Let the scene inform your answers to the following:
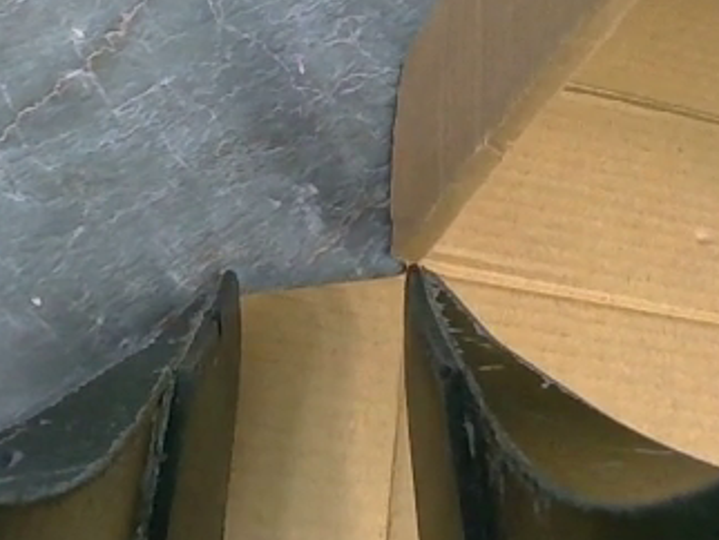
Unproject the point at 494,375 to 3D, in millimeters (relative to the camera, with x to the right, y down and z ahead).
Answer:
(15, 12, 102)

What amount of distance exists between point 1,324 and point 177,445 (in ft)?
0.283

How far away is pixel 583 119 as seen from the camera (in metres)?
0.189

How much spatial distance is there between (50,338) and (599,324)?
0.111 meters

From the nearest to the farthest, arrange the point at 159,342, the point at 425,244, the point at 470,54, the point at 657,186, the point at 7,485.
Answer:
the point at 7,485
the point at 159,342
the point at 470,54
the point at 425,244
the point at 657,186

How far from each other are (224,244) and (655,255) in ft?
0.307

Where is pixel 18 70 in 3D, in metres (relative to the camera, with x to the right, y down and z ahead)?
(-0.067, -0.039, 0.168)

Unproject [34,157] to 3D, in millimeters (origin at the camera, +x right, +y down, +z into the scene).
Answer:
(-63, -22, 166)

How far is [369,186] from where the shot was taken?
18.4 centimetres

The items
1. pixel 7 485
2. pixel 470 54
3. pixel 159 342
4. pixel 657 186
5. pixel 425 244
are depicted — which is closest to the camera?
pixel 7 485

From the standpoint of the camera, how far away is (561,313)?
188 mm

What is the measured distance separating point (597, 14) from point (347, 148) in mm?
84

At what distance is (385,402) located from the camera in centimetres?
17.4

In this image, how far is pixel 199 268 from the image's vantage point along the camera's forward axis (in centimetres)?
17.0

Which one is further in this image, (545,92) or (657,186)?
(657,186)

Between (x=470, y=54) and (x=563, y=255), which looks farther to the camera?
(x=563, y=255)

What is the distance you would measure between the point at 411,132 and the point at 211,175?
0.041 metres

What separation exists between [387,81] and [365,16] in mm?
16

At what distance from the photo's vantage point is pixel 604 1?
0.105m

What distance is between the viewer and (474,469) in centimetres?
8.3

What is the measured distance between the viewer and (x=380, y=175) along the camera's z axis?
0.608 ft

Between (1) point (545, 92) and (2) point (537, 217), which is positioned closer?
(1) point (545, 92)

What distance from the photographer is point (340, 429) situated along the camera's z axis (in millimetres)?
170
